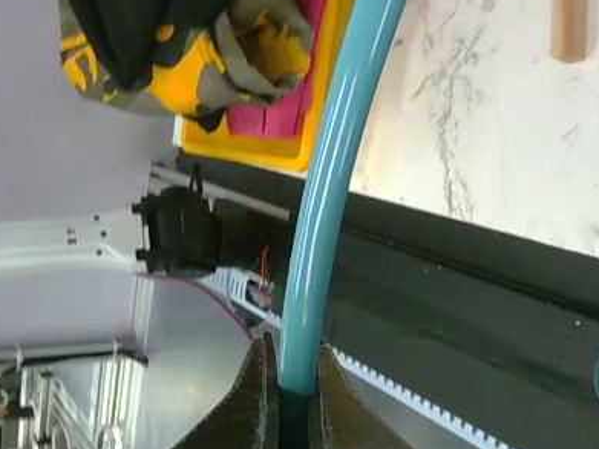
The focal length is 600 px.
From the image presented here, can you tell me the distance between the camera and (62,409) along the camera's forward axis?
1.239m

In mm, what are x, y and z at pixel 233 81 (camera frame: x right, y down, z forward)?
(-53, -114, 495)

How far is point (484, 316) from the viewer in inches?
18.08

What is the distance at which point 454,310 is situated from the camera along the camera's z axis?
1.584ft

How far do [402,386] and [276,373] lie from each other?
0.431 meters

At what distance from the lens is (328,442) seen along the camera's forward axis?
3.27 inches

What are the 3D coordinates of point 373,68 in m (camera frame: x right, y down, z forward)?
(0.011, -0.024, 0.093)

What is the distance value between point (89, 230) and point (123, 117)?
36.3cm

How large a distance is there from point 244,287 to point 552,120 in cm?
41.3

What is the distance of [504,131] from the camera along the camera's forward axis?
46.0cm

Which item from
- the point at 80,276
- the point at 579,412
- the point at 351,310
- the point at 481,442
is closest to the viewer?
the point at 579,412

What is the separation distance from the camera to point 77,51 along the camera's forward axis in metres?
0.576

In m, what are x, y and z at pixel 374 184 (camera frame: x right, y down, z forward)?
(0.070, -0.036, 0.566)

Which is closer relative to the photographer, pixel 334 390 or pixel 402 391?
pixel 334 390

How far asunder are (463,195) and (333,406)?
16.26 inches

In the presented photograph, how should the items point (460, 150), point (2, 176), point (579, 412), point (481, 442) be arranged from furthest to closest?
1. point (2, 176)
2. point (460, 150)
3. point (481, 442)
4. point (579, 412)

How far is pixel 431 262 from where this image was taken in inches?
19.93

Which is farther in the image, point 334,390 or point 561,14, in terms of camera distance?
point 561,14

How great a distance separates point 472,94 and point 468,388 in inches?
9.23

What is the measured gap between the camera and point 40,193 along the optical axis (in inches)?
33.23

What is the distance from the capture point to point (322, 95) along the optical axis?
0.544 m

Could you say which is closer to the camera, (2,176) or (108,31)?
(108,31)
